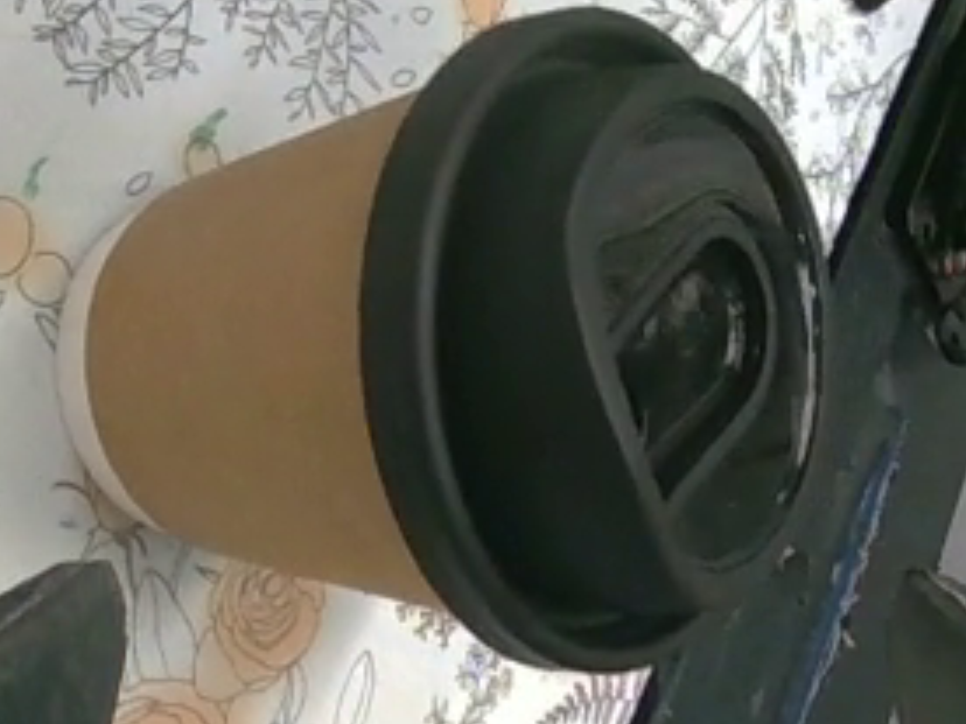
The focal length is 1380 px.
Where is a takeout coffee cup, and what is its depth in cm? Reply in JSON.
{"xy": [470, 351], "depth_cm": 15.6}
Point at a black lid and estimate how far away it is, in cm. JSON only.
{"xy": [589, 292], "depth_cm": 15.4}
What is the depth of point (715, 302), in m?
0.183
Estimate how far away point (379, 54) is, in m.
0.280
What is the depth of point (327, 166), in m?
0.177
